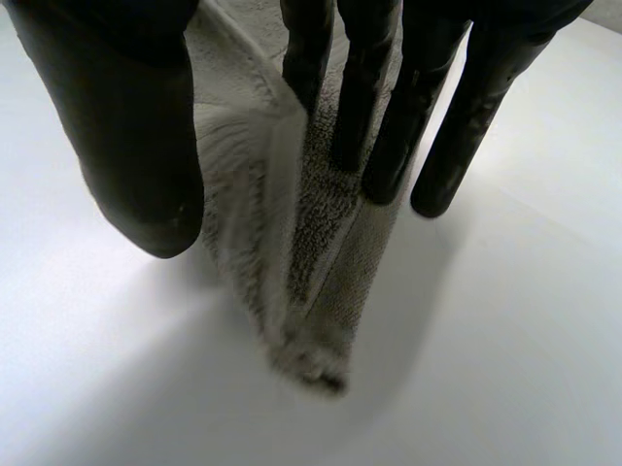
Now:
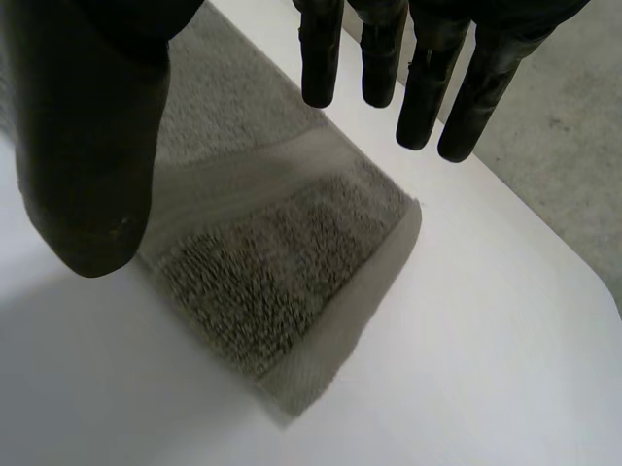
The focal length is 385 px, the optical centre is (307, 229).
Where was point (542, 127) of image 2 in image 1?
out of view
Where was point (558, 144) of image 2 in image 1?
out of view
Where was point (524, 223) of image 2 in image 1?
out of view
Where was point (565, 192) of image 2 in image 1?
out of view
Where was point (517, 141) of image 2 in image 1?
out of view
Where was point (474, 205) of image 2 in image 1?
out of view
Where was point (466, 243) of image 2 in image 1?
out of view
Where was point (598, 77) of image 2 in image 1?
out of view
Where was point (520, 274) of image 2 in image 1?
out of view
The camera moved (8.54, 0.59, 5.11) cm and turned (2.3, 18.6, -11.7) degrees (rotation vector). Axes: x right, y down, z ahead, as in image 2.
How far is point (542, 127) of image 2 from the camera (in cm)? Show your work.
Match in image 1: out of view, so can't triangulate
Depth by eye ≈ 55.2 cm
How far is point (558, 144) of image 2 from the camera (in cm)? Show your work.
Match in image 1: out of view, so can't triangulate
Depth by eye ≈ 55.0 cm
